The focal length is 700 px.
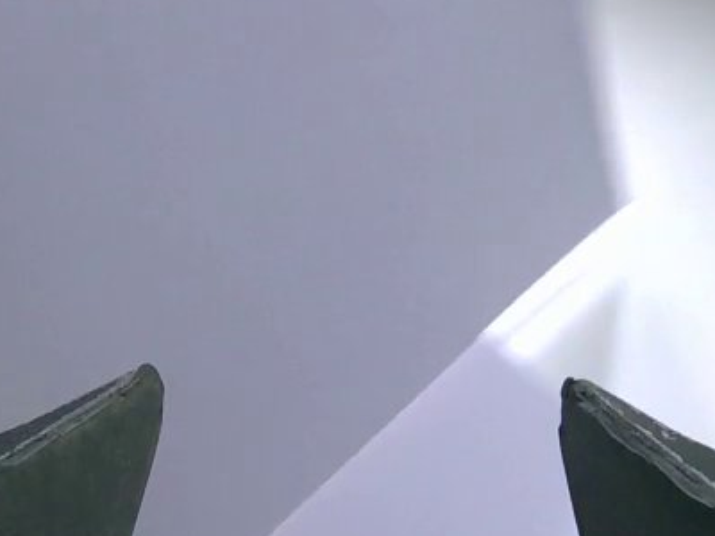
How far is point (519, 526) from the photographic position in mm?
941

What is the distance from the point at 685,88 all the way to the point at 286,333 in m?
1.129

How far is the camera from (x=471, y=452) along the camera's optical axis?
3.411 feet

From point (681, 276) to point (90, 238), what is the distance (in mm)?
1020

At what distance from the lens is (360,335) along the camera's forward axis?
3.390 ft

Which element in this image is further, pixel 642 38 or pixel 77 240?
pixel 642 38

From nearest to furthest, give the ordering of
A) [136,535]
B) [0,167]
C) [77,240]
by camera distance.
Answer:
[0,167]
[77,240]
[136,535]

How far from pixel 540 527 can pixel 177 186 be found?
2.120 ft

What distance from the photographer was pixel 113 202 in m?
0.730

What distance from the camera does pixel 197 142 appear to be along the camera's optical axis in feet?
2.466

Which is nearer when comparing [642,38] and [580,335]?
[580,335]

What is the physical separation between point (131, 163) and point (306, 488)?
634 millimetres

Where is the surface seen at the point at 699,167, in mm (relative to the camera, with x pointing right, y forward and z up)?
(692, 1393, 204)

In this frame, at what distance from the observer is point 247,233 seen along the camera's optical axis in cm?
83.8

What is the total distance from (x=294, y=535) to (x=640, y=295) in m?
0.748

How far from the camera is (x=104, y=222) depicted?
0.735 metres

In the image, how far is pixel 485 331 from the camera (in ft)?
3.945

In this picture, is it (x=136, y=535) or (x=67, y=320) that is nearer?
(x=67, y=320)

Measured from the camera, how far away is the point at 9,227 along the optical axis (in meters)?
0.683

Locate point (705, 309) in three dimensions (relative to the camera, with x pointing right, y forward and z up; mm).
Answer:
(613, 1202, -74)

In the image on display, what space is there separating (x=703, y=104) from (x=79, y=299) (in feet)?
4.379

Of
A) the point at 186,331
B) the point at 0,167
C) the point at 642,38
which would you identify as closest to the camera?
the point at 0,167

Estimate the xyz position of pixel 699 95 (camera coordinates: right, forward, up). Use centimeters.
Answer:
(74.8, 151.3, 37.7)
